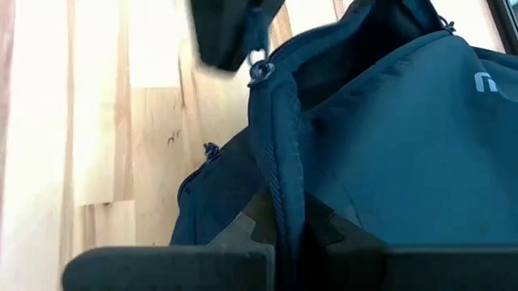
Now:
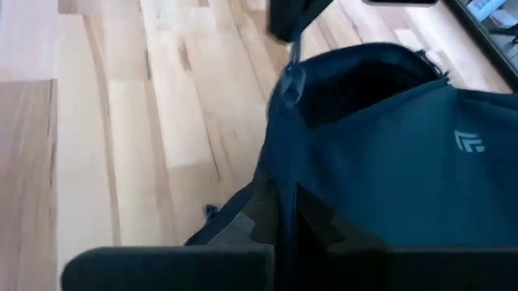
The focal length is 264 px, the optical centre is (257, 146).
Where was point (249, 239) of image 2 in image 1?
on the gripper
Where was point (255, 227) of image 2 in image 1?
on the gripper
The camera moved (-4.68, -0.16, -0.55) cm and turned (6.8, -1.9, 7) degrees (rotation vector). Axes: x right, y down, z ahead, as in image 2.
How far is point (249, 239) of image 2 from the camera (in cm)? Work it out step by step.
In image 1: it moves with the camera, so can't triangulate
Depth by eye ≈ 6.0 cm
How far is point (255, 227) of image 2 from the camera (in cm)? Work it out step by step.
In image 1: it moves with the camera, so can't triangulate
Depth by eye ≈ 6.5 cm
